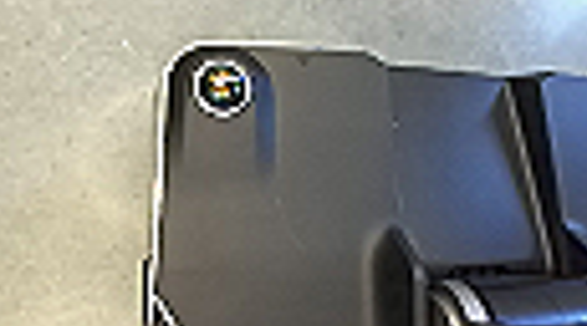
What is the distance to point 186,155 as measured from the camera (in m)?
0.441

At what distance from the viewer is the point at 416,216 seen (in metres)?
0.482

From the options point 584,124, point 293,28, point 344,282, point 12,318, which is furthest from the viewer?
point 293,28

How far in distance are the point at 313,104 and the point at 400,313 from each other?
220 mm

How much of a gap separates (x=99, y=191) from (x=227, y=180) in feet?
1.199

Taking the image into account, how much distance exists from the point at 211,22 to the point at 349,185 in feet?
1.520

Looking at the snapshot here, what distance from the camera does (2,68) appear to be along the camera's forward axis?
73.4 centimetres

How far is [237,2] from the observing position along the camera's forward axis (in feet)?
2.644

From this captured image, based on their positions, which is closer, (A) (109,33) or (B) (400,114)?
(B) (400,114)

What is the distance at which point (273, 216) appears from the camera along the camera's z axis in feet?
1.428

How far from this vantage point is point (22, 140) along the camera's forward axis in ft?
2.370

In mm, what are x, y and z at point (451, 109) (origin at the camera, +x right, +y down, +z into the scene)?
(191, -65, 546)

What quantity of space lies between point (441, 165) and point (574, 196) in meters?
0.153

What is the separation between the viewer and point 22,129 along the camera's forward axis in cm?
72.4

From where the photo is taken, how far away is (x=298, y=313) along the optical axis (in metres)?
0.412

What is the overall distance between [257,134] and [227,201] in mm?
70

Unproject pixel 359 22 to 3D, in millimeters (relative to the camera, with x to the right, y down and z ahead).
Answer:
(121, -254, 845)

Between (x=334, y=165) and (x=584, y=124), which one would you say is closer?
(x=334, y=165)

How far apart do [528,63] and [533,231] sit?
514 millimetres

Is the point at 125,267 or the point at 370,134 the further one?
the point at 125,267

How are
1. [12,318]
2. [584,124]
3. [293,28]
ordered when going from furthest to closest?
[293,28] → [12,318] → [584,124]

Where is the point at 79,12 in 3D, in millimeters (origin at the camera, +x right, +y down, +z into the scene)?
(-324, -229, 761)

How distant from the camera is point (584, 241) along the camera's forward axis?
1.556ft
